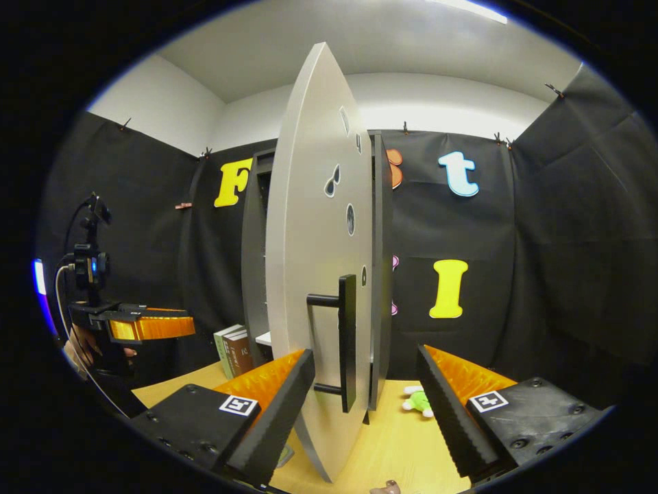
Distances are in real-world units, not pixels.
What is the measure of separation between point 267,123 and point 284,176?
140.9 cm

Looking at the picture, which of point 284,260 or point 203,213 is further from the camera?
point 203,213

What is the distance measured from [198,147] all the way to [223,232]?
0.82 m

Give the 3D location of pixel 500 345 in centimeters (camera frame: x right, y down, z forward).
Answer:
(81.4, 55.1, 72.7)

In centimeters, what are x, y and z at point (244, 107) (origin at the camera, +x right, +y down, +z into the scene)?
(-71.0, -122.0, 129.9)

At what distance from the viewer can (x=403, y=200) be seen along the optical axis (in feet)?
3.00

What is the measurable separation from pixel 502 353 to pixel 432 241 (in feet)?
2.41

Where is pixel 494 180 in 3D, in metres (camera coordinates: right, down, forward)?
(0.787, -0.380, 0.800)

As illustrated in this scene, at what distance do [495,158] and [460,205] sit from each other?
1.314 feet

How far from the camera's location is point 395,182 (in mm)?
927

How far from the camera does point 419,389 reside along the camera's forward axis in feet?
1.81

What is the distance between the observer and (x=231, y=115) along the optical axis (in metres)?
1.30

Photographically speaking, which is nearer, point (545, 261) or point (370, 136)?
point (370, 136)

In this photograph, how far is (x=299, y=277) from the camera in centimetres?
15.5

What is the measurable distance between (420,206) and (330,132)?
2.605 feet

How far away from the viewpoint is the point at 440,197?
2.862ft

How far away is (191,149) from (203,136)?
0.17 metres

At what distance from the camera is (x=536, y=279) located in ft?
1.92

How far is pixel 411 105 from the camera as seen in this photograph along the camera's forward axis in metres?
0.99

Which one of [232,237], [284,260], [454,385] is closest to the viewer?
[454,385]

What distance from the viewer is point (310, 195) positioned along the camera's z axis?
0.17 meters

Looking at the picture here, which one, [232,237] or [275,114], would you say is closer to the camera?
[232,237]

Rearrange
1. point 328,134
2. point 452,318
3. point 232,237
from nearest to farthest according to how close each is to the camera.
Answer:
point 328,134 < point 452,318 < point 232,237
